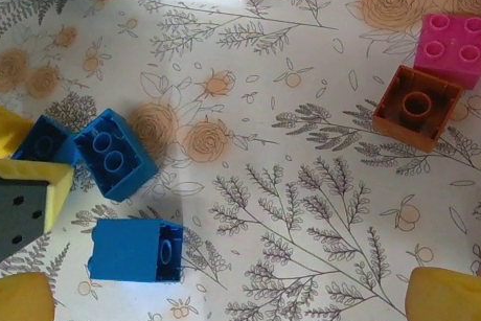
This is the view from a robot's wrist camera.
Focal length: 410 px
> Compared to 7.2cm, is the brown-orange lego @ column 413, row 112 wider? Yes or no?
no
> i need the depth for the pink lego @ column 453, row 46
~20.4cm
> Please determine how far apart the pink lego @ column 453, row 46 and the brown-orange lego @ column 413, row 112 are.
~3.8cm
